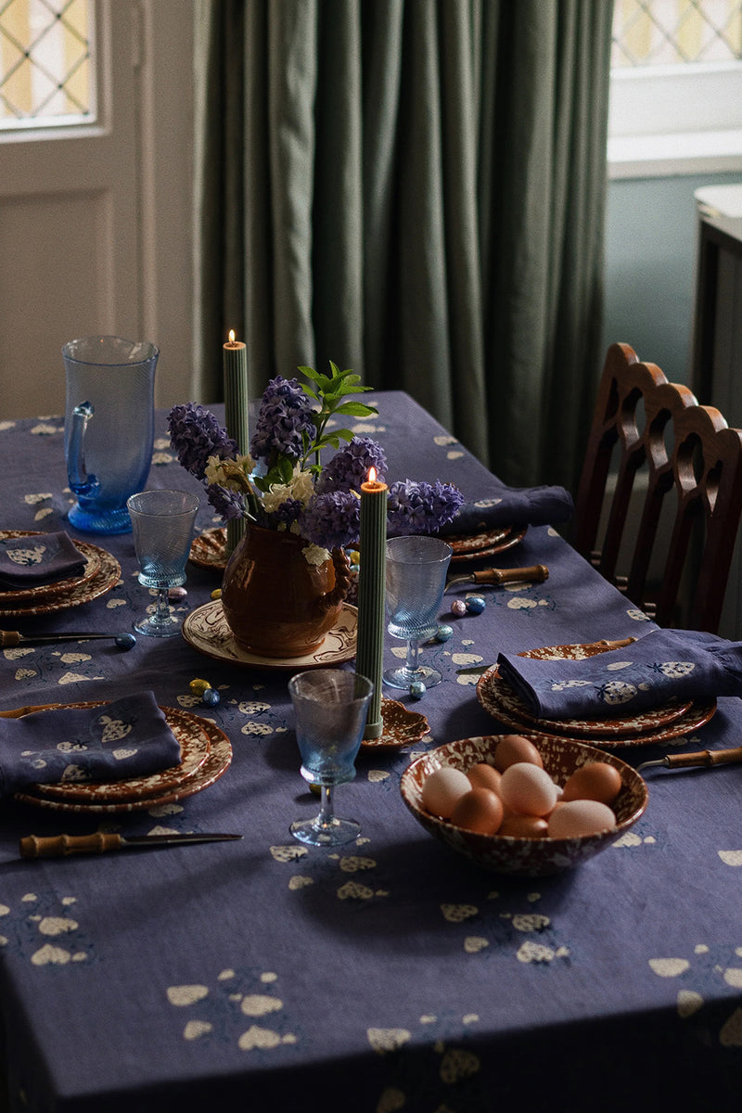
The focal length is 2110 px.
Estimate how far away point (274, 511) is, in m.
2.12
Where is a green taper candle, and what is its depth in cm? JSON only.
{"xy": [372, 596], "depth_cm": 196.1}
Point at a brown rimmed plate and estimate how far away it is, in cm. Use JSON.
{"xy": [601, 740], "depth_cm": 204.3}
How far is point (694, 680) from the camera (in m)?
2.08
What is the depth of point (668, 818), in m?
1.92
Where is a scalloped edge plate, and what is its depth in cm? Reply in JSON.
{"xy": [172, 790], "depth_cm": 192.5}
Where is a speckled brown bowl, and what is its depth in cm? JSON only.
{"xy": [506, 844], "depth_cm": 175.5}
